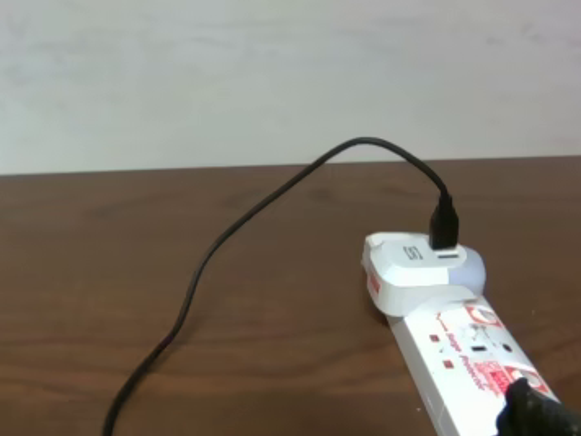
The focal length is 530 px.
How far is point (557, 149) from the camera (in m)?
0.607
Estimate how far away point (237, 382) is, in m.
0.326
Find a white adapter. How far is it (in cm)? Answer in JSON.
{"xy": [465, 358], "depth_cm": 30.0}
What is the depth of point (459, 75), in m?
0.563
